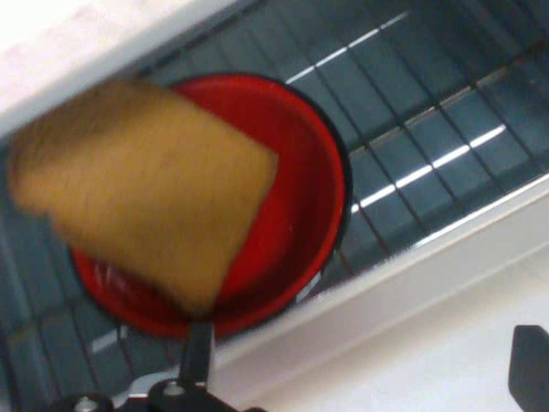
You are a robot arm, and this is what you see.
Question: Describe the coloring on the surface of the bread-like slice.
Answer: It is mostly golden brown, with a darker brown area toward its upper left.

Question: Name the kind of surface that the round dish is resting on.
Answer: a metal wire rack

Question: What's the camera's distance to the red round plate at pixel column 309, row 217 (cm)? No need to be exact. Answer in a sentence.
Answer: The depth is 37 centimetres.

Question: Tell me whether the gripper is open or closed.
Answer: The gripper is open, with its two dark fingers wide apart.

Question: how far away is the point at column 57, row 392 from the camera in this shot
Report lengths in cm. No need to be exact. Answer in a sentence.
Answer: The depth is 41 centimetres.

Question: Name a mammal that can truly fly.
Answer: A bat is a mammal that can truly fly.

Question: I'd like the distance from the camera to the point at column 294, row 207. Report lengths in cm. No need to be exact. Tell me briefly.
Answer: 39 centimetres from the camera.

